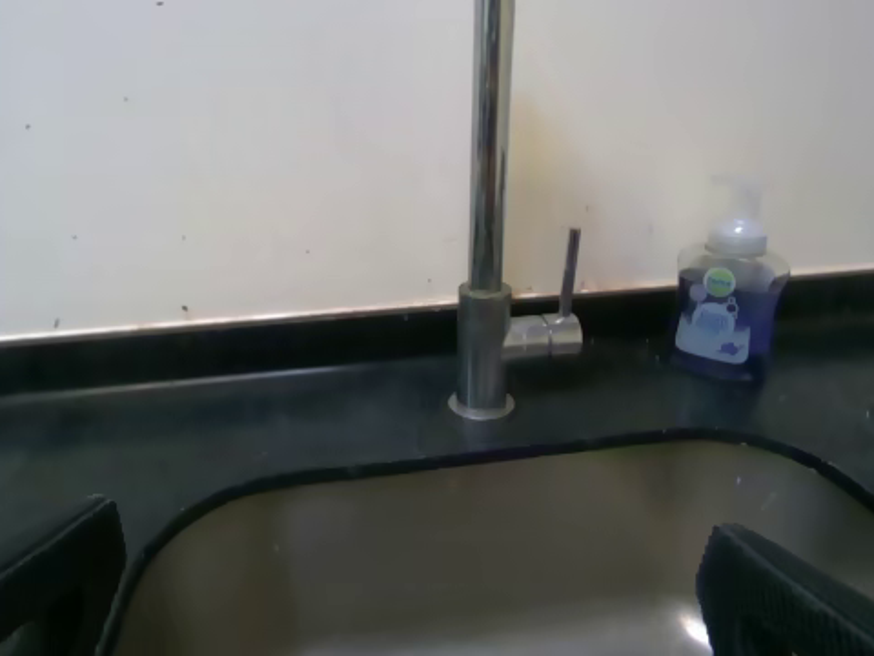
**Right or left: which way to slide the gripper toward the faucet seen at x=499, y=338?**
right

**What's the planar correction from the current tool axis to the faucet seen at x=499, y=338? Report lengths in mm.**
55 millimeters to the right, 119 millimeters down

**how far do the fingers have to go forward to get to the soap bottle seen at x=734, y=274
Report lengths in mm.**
355 millimeters

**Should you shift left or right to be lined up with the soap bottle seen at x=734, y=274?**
right

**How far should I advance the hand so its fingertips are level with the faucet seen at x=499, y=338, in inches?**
11 inches

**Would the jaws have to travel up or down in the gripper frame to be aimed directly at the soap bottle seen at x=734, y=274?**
down

